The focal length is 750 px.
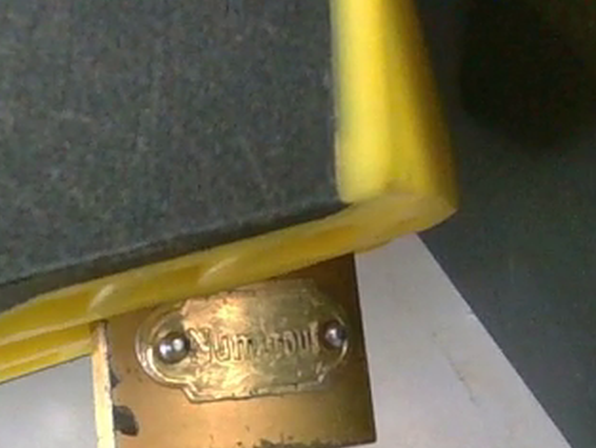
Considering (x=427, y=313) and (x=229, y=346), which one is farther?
(x=427, y=313)

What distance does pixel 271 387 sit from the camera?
7.7 cm

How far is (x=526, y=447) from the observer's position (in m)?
0.118

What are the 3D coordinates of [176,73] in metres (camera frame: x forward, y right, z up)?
(0.054, -0.009, 0.011)

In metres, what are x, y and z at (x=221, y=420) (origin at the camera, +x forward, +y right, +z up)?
(0.075, -0.008, -0.020)

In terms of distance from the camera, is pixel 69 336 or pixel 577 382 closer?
pixel 69 336

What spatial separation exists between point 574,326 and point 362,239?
0.037 m

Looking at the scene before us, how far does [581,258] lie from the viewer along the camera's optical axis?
3.28 inches

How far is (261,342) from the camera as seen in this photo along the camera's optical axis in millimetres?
77

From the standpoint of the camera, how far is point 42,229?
0.047m

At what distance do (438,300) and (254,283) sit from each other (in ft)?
0.195

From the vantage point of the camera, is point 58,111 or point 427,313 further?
point 427,313

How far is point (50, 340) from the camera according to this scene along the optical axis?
7.3cm

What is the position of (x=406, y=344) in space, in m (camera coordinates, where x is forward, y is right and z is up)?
(0.126, 0.018, -0.020)

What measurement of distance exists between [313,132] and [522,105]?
3.0cm

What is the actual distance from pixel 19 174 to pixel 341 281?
4.2cm

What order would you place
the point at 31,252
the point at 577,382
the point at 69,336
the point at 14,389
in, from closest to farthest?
the point at 31,252 → the point at 69,336 → the point at 577,382 → the point at 14,389

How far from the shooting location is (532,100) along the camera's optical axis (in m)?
0.076

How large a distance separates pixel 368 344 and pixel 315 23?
0.246ft

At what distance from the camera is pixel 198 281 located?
0.066 meters

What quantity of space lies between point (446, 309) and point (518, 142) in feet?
0.167

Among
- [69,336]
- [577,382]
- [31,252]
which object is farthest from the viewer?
[577,382]

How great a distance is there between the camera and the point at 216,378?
7.5 centimetres
